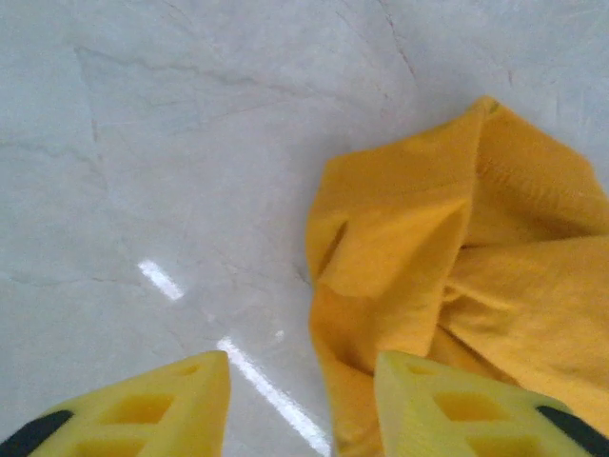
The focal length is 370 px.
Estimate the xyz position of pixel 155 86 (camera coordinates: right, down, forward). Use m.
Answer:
(-0.063, -0.064, 0.164)

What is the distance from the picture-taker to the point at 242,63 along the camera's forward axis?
6.32 inches

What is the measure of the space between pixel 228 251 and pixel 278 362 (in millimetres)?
60

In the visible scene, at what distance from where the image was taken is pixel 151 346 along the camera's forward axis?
0.186 metres

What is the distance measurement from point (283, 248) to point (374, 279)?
4.7cm

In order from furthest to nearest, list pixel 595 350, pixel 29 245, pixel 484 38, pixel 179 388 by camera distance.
pixel 29 245 > pixel 484 38 > pixel 595 350 > pixel 179 388

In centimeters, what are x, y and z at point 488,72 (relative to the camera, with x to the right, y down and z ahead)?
(8.0, -6.6, 15.5)

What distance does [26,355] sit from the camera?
0.191 metres

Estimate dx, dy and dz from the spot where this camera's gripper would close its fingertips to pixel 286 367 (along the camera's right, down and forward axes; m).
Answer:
(-0.007, 0.033, 0.091)

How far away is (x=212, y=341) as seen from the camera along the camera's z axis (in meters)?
0.184

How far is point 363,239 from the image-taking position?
142mm

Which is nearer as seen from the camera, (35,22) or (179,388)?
(179,388)

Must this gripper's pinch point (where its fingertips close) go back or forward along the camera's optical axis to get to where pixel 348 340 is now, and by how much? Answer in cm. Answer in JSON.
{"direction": "forward", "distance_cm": 5.9}

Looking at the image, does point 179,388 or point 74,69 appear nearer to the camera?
point 179,388

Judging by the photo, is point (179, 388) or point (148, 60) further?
point (148, 60)

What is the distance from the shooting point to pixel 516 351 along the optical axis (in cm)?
14.3

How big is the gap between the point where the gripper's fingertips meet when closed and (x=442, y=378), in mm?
34

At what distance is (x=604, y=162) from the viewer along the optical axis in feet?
0.521

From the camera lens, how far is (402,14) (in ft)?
0.504

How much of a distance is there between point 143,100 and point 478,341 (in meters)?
0.175

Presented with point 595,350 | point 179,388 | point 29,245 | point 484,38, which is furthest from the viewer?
point 29,245

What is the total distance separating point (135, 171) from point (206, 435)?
132 millimetres

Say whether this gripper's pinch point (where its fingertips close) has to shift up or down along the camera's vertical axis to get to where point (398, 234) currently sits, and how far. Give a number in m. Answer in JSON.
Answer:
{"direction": "up", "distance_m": 0.033}

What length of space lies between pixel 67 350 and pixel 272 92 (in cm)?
16.4

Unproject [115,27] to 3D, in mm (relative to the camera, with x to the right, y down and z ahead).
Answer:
(-80, -88, 161)

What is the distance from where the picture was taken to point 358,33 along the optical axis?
6.13 inches

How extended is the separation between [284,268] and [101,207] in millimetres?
91
